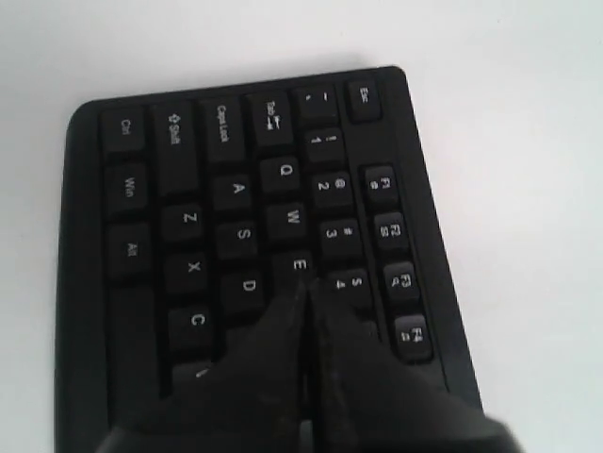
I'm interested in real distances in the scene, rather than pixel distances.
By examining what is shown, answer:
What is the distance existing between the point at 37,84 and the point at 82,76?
1.9 centimetres

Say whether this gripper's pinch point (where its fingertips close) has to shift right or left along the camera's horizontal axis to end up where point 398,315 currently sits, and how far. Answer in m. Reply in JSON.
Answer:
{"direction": "right", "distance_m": 0.032}

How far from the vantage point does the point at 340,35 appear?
213 mm

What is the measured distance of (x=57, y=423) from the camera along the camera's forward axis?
0.159m

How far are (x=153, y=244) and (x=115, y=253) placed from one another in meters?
0.013

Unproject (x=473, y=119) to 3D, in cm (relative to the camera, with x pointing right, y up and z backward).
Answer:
(7.6, 3.9, -20.5)

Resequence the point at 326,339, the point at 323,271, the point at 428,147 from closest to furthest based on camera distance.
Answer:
the point at 326,339, the point at 323,271, the point at 428,147

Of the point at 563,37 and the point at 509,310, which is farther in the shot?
the point at 563,37

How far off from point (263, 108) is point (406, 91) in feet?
0.193

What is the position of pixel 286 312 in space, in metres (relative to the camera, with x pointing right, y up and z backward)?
(-0.003, -0.022, -0.095)

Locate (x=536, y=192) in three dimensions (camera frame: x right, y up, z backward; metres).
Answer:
(0.099, 0.007, -0.198)

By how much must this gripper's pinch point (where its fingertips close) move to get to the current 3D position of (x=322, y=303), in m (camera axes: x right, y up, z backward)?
(0.003, 0.013, 0.020)

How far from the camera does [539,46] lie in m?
0.216

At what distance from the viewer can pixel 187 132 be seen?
17.9cm

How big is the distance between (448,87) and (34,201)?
0.181 meters

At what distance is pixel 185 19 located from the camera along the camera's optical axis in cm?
21.2

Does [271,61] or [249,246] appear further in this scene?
[271,61]

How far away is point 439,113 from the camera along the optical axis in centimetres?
20.5

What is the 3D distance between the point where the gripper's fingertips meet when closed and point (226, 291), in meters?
0.051

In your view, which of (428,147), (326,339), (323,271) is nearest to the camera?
(326,339)

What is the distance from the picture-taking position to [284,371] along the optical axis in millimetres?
73

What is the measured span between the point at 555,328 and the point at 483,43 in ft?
0.418

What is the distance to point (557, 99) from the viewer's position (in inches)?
8.25

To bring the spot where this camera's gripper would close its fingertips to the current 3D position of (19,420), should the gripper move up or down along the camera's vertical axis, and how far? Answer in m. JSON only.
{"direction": "down", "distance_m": 0.043}

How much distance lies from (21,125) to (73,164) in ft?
0.130

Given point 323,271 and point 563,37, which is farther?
point 563,37

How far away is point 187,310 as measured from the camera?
0.529 ft
